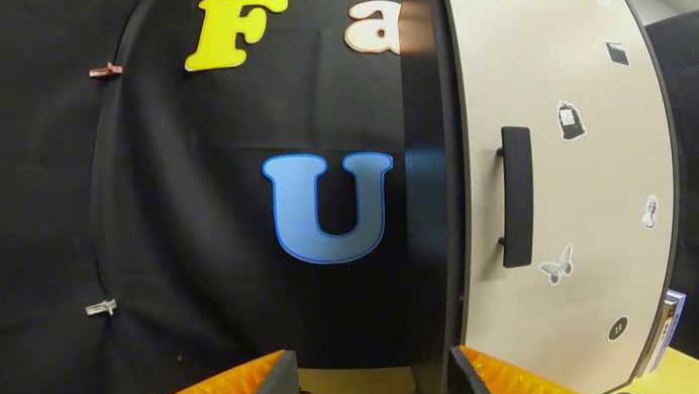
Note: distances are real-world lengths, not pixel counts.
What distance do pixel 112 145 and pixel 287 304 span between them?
67.4cm

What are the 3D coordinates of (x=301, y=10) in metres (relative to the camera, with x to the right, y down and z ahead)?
(-0.149, -0.614, 0.788)

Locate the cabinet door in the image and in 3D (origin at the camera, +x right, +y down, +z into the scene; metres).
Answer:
(565,187), at (0.243, -0.013, 0.306)

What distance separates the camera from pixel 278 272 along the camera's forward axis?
0.786 m

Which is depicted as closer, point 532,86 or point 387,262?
point 532,86

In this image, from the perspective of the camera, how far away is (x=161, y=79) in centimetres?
72.9

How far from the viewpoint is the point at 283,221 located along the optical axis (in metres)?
0.785

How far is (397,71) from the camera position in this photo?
0.823 meters

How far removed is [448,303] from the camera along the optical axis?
0.321 m

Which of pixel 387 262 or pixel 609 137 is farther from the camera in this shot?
pixel 387 262

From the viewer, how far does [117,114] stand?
68.9 centimetres

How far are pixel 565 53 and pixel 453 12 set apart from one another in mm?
153

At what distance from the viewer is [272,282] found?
0.784 metres

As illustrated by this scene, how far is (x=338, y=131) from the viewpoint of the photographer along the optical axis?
805 millimetres

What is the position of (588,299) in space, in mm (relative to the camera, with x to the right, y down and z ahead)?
(307, 151, 314)

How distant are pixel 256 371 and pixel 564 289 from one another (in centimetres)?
35.9

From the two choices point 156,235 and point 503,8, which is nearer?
point 503,8

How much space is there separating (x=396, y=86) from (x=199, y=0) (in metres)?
0.689
